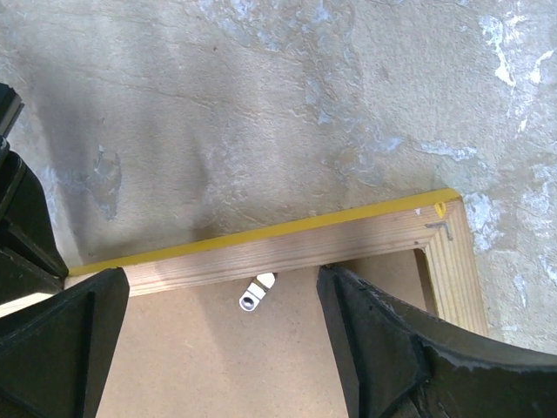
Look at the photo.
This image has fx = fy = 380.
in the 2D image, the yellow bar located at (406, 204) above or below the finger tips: above
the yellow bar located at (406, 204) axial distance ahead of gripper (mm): 13
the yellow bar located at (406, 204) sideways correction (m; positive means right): +0.067
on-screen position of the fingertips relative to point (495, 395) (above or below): above
